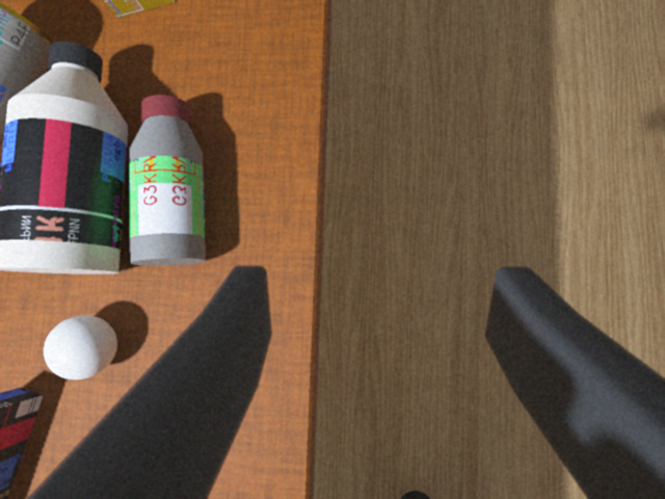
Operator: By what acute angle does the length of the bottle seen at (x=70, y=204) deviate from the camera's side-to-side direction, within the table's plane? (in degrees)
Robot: 90 degrees
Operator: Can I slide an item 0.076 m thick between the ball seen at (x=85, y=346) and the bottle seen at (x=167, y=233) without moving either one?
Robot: no
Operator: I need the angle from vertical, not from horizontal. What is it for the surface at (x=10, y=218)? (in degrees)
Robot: 80 degrees
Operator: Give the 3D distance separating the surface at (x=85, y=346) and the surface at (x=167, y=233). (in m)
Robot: 0.085 m
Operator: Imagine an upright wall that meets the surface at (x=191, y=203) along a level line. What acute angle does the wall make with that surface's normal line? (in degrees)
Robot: 65 degrees
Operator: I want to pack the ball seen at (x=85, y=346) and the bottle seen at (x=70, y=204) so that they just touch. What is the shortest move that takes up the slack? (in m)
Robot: 0.028 m
